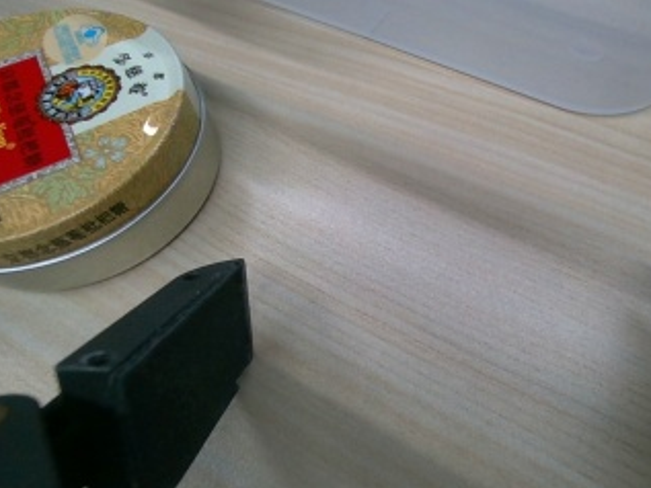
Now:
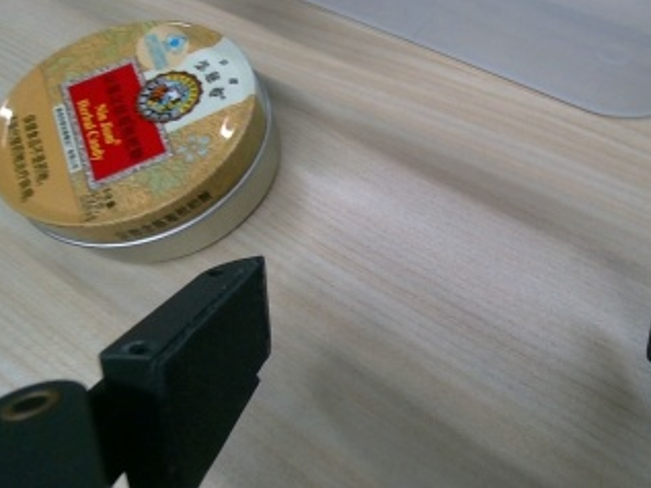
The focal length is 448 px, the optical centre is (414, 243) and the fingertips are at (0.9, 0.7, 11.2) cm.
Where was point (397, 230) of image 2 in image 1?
[354, 244]
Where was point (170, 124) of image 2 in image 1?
[78, 125]
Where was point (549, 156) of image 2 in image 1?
[522, 158]
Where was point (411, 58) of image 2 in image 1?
[370, 56]
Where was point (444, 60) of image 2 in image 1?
[406, 58]
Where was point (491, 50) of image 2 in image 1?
[457, 47]
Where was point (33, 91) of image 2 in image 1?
out of view
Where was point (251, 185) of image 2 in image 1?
[182, 196]
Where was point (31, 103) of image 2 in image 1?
out of view
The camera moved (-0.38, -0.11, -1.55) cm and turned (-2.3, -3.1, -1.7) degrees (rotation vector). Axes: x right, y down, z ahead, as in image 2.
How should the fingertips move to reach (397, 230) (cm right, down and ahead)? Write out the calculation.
In image 1: (354, 244)
Lens distortion: small
Corrected for the turn = (354, 244) rotated by (2.3, 3.1, 1.7) degrees = (379, 225)
Shift in x = 379 − 397 = -18 px
Pixels from centre = 379 − 414 = -35 px
Depth = (focal length × move right − pixels from centre × move ahead) ÷ shift = (448 × (-0.38) − (-35) × (-1.55)) ÷ (-18) = (-170.24 − 54.25) ÷ (-18) = -224.49 ÷ (-18) = 12.5 cm
Right of the camera = (x − centre x) × depth ÷ focal length = (397 − 414) × 12.5 ÷ 448 = -0.5 cm
Down from the camera = (y − centre y) × depth ÷ focal length = (230 − 243) × 12.5 ÷ 448 = -0.4 cm
From the fingertips = (right, down, depth) − fingertips = (-0.5, -0.4, 12.5) − (0.9, 0.7, 11.2) = (-1.4, -1.1, 1.3) cm
Between the fingers? maybe
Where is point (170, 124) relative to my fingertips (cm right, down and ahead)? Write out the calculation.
In image 1: (78, 125)
Lens distortion: small
Corrected for the turn = (78, 125) rotated by (2.3, 3.1, 1.7) degrees = (115, 101)
Shift in x = 115 − 170 = -55 px
Pixels from centre = 115 − 414 = -299 px
Depth = (focal length × move right − pixels from centre × move ahead) ÷ shift = (448 × (-0.38) − (-299) × (-1.55)) ÷ (-55) = (-170.24 − 463.45) ÷ (-55) = -633.69 ÷ (-55) = 11.5 cm
Right of the camera = (x − centre x) × depth ÷ focal length = (170 − 414) × 11.5 ÷ 448 = -6.3 cm
Down from the camera = (y − centre y) × depth ÷ focal length = (124 − 243) × 11.5 ÷ 448 = -3.1 cm
From the fingertips = (right, down, depth) − fingertips = (-6.3, -3.1, 11.5) − (0.9, 0.7, 11.2) = (-7.2, -3.8, 0.3) cm
Between the fingers? no
